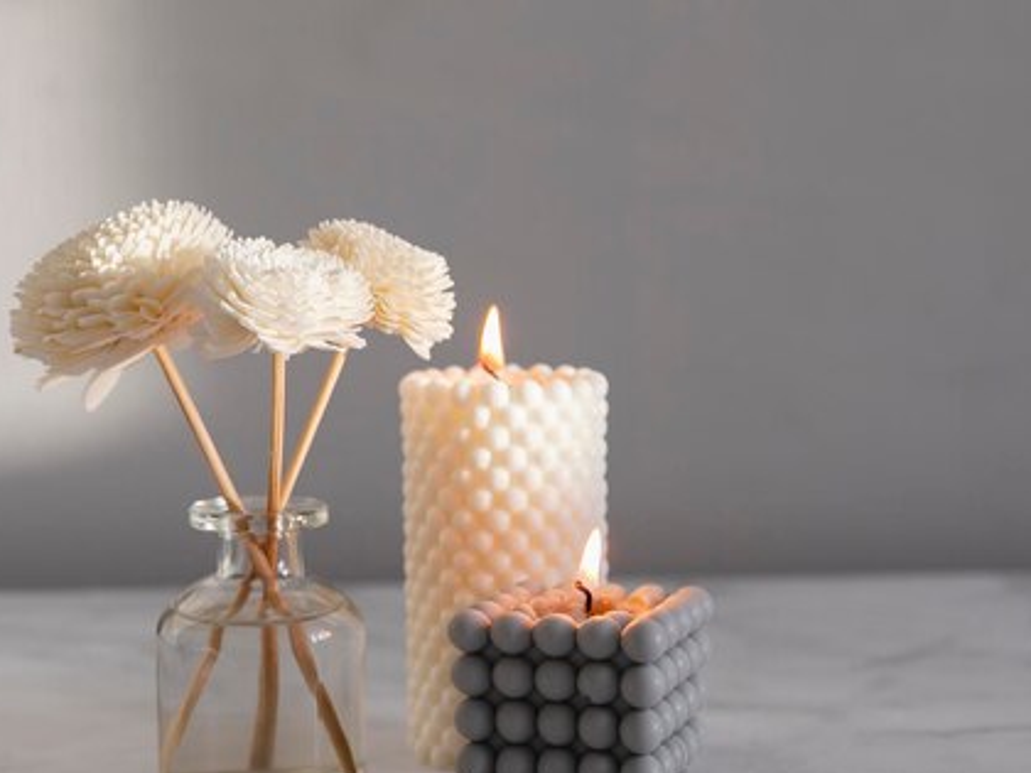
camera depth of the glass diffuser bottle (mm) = 938
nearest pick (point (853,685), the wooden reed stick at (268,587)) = wooden reed stick at (268,587)
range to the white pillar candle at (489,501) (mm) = 968
